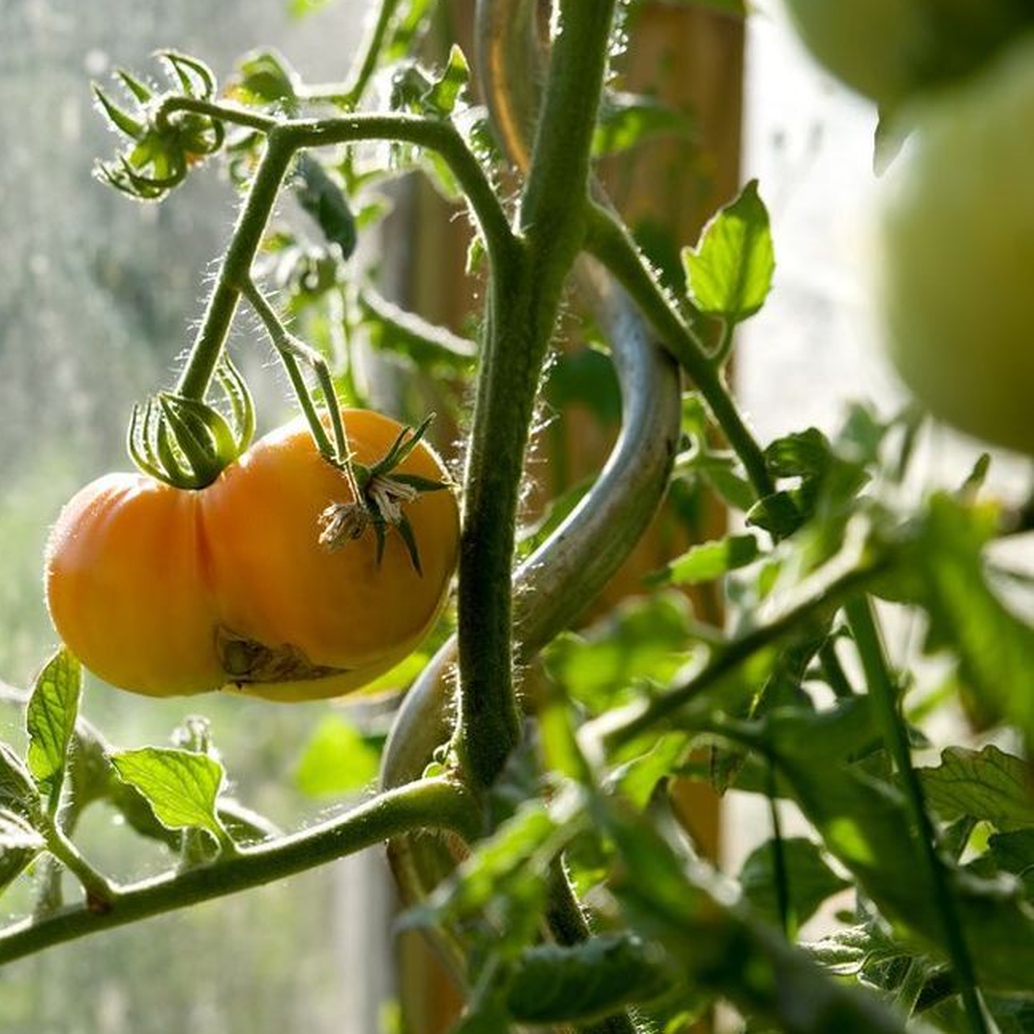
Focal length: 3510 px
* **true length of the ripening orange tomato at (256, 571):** 3.2 in
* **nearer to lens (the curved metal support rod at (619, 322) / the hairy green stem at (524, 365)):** The hairy green stem
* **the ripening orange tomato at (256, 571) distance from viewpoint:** 27.0 in
